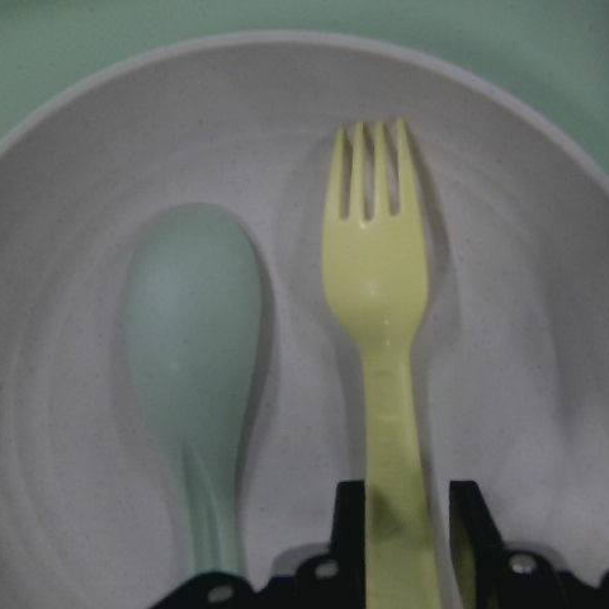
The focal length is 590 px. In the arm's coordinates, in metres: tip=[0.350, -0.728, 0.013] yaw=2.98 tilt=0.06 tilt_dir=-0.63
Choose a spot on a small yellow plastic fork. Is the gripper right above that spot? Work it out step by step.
Small yellow plastic fork: at (373, 254)
Where the gripper would land: (406, 518)
Error right in the picture ≈ -0.007 m
Error up in the picture ≈ 0.072 m
Picture right, in the arm's axes = (cos(yaw), sin(yaw)) = (cos(2.98), sin(2.98)) = (-0.987, 0.161)
Picture up, in the arm's axes = (-sin(yaw), cos(yaw)) = (-0.161, -0.987)
Move = error right * picture right + error up * picture up = -0.007 * (-0.987, 0.161) + 0.072 * (-0.161, -0.987) = (-0.005, -0.072) m
Target = tip + move = (0.350, -0.728) + (-0.005, -0.072) = (0.345, -0.800) m
Length of the move = sqrt((-0.005)^2 + (-0.072)^2) = 0.072 m
Lined up (within 0.02 m)? 0.072 >= 0.02, so no
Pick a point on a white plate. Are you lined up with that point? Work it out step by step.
White plate: at (561, 381)
Where the gripper would land: (406, 518)
Error right in the picture ≈ 0.042 m
Error up in the picture ≈ 0.037 m
Picture right, in the arm's axes = (cos(yaw), sin(yaw)) = (cos(2.98), sin(2.98)) = (-0.987, 0.161)
Picture up, in the arm's axes = (-sin(yaw), cos(yaw)) = (-0.161, -0.987)
Move = error right * picture right + error up * picture up = 0.042 * (-0.987, 0.161) + 0.037 * (-0.161, -0.987) = (-0.047, -0.030) m
Target = tip + move = (0.350, -0.728) + (-0.047, -0.030) = (0.303, -0.758) m
Length of the move = sqrt((-0.047)^2 + (-0.030)^2) = 0.056 m
Lined up (within 0.02 m)? 0.056 >= 0.02, so no
